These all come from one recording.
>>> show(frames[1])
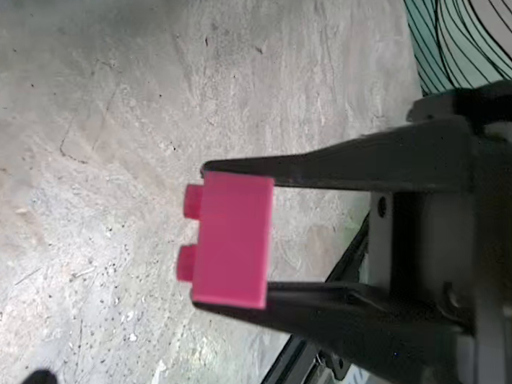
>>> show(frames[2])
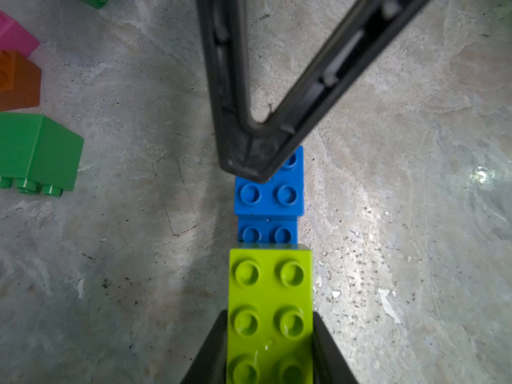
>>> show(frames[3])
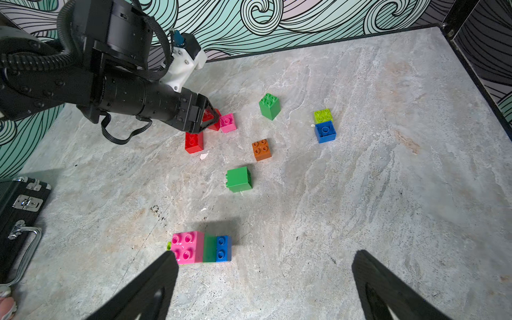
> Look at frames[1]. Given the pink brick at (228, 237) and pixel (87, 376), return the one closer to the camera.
the pink brick at (228, 237)
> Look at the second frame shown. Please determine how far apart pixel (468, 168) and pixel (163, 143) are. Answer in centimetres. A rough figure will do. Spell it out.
twenty-three centimetres
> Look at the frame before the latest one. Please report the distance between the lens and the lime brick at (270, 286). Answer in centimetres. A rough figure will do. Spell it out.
eight centimetres
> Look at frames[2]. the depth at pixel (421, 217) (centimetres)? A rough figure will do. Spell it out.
fourteen centimetres
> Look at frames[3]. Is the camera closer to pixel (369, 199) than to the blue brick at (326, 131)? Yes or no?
yes
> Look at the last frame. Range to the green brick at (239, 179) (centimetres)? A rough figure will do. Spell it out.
thirty-three centimetres
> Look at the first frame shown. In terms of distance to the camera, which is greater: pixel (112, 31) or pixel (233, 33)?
pixel (233, 33)
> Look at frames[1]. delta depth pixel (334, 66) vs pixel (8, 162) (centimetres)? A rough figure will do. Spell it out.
twenty-three centimetres
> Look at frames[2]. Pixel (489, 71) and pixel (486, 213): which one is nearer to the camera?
pixel (486, 213)
